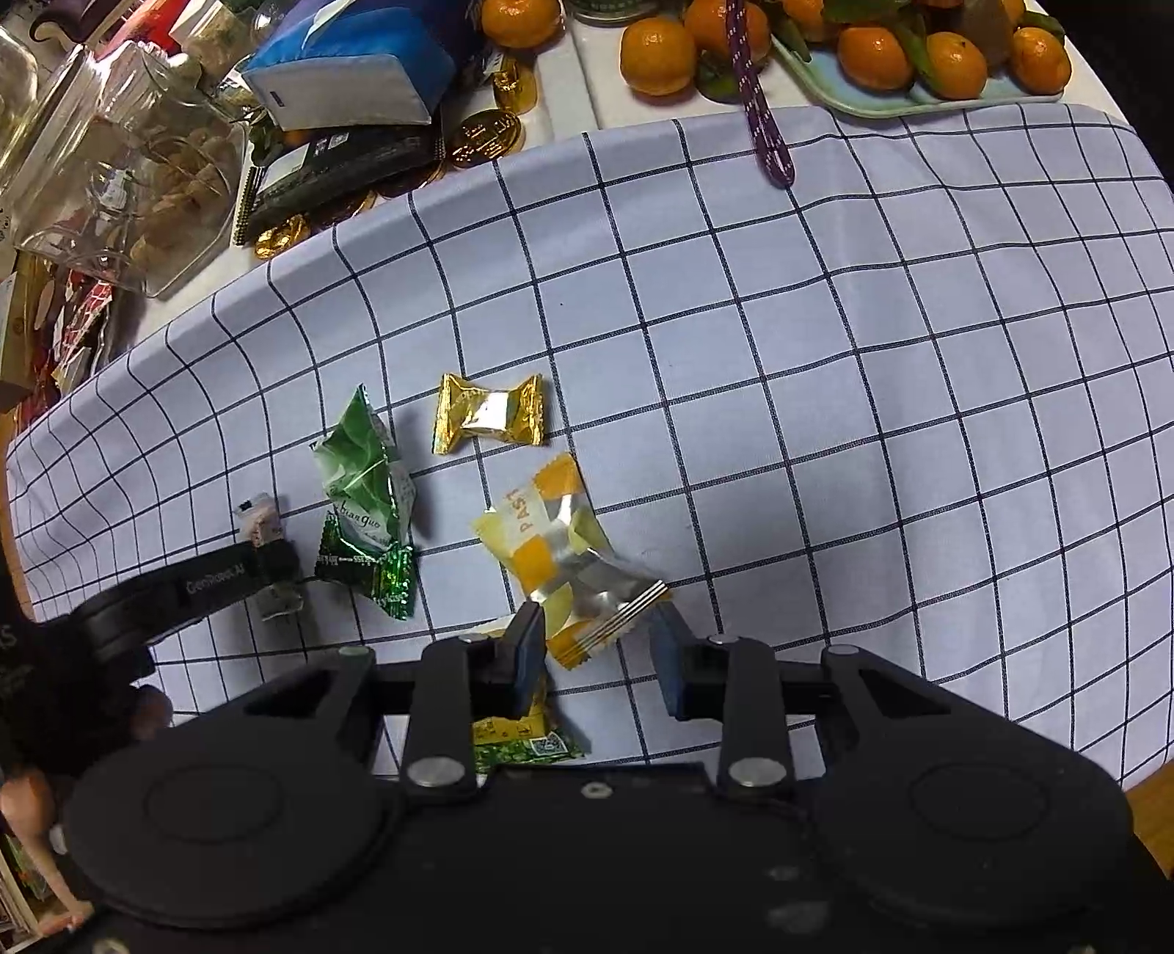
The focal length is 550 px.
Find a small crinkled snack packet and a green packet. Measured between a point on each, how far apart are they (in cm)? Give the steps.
Small crinkled snack packet: at (544, 531), depth ≈ 21.1 cm
Green packet: at (365, 551), depth ≈ 23.2 cm
Gap in the image plane ≈ 8.6 cm
Depth gap = 23.2 − 21.1 = 2.1 cm
Total distance = √(gap in the image plane² + depth gap²) = √(8.6² + 2.1²) = 8.9 cm
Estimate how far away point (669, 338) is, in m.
0.22
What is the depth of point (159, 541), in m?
0.28
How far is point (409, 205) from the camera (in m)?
0.21
